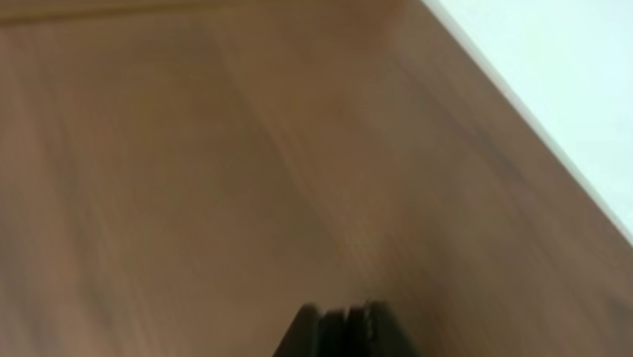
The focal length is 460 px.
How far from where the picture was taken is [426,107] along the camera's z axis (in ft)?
1.879

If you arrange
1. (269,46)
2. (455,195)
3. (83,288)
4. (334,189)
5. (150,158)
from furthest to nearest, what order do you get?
(269,46) → (455,195) → (334,189) → (150,158) → (83,288)

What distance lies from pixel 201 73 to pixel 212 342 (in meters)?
0.280

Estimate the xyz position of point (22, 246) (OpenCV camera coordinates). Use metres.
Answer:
(-0.220, 0.051, 0.355)

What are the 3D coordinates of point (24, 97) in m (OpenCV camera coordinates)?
(-0.262, -0.073, 0.426)

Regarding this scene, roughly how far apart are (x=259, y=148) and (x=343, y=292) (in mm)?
164

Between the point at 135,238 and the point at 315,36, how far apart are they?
1.121 feet

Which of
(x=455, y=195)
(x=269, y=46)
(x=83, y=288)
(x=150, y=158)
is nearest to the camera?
(x=83, y=288)

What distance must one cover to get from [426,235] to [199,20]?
0.355m

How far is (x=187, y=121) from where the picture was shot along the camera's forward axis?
459 millimetres

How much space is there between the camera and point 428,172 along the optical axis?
1.676 feet

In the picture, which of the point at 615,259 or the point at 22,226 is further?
the point at 615,259

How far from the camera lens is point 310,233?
427 millimetres

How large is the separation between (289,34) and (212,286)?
0.336m

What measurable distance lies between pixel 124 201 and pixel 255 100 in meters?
0.174

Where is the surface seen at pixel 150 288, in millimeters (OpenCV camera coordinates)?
(-127, 84, 363)

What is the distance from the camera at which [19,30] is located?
0.465 meters

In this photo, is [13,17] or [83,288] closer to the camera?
[83,288]

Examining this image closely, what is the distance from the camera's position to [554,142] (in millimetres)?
595

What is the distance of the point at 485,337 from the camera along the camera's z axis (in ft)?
1.362

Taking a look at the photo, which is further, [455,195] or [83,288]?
[455,195]

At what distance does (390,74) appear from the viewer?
23.09 inches

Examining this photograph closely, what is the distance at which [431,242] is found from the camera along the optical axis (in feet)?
1.504
